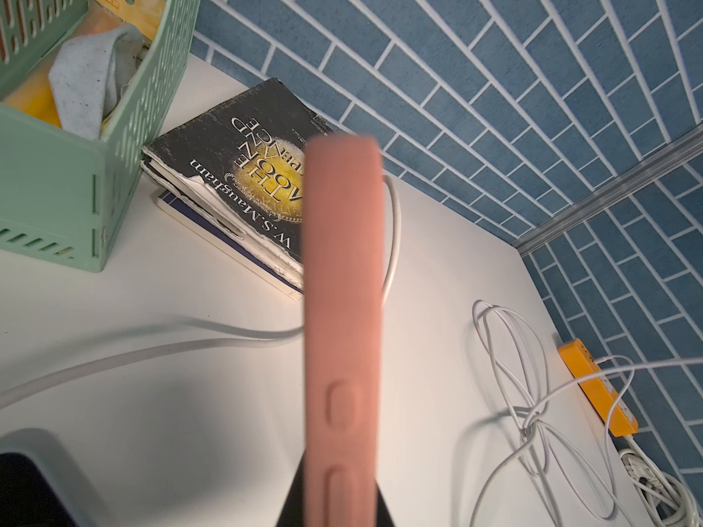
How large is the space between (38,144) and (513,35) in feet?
1.589

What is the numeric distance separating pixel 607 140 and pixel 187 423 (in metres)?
0.725

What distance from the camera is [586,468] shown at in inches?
16.39

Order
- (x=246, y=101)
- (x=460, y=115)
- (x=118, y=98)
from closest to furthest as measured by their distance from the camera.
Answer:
1. (x=118, y=98)
2. (x=246, y=101)
3. (x=460, y=115)

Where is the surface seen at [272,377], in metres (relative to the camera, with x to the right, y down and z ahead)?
(-0.057, 0.076, 0.202)

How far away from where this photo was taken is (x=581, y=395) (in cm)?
54.0

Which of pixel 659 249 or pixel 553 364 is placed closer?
pixel 553 364

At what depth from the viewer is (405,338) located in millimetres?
312

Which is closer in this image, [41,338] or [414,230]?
[41,338]

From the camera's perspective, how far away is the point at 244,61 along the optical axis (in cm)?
36.9

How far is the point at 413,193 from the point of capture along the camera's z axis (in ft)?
1.680

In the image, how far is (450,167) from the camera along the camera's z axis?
1.797ft

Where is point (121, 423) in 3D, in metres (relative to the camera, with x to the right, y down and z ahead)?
(-0.118, 0.077, 0.140)

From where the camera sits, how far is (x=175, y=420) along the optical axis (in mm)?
154

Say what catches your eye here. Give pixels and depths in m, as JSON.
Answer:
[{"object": "book", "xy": [236, 182], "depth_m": 0.234}]

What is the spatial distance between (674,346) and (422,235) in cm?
49.2

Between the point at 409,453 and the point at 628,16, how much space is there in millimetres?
548

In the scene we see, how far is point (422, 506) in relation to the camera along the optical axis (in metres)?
0.223
